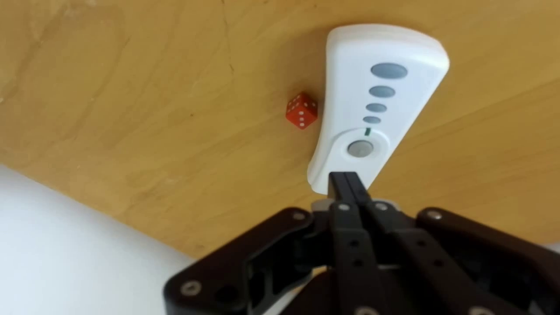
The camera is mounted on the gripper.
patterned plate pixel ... not in the image
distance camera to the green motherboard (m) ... no green motherboard visible
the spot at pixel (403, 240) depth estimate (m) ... 0.098
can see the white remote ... 1
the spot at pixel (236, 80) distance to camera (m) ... 0.204
